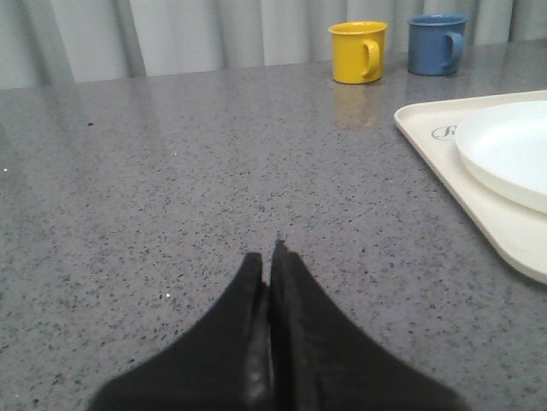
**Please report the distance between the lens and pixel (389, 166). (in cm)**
Approximately 35.5 cm.

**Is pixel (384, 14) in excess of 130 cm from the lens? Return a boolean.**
False

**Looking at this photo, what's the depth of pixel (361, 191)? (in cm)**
Close to 32.3 cm.

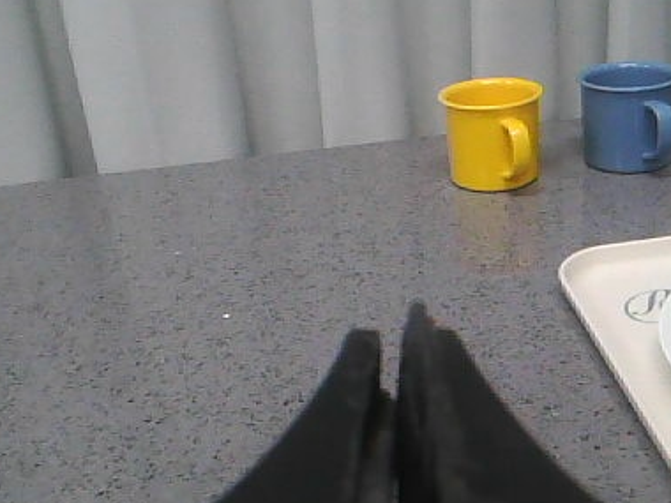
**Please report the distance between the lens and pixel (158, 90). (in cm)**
Approximately 74.6 cm.

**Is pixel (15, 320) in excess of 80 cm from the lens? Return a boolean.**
False

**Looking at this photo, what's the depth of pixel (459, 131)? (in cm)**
Close to 62.3 cm.

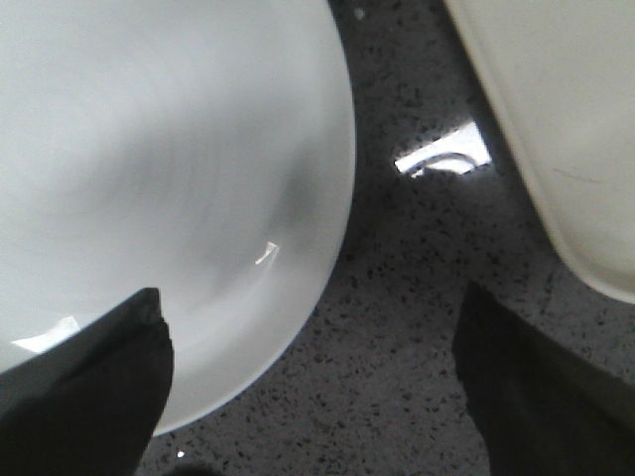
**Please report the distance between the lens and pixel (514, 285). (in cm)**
Approximately 14.9 cm.

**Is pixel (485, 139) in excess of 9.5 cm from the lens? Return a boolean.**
True

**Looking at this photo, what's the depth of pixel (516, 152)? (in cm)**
Close to 13.9 cm.

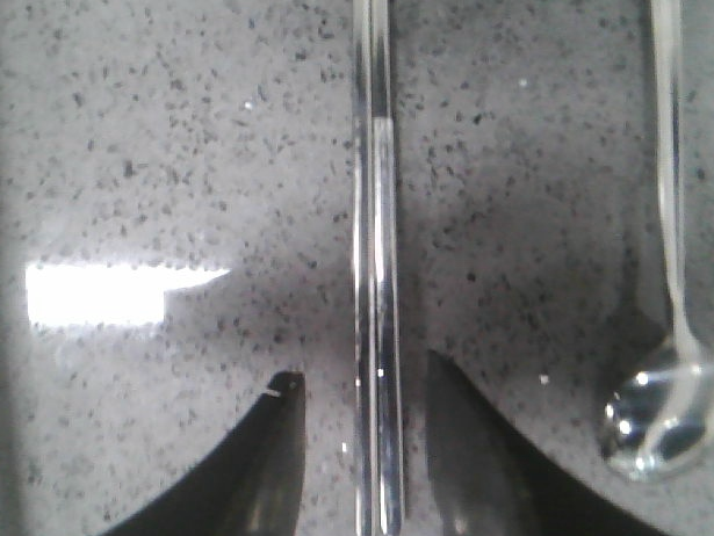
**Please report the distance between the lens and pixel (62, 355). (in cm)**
Approximately 15.3 cm.

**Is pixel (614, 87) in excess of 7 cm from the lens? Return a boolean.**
True

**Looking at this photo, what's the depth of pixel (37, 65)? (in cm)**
Close to 14.1 cm.

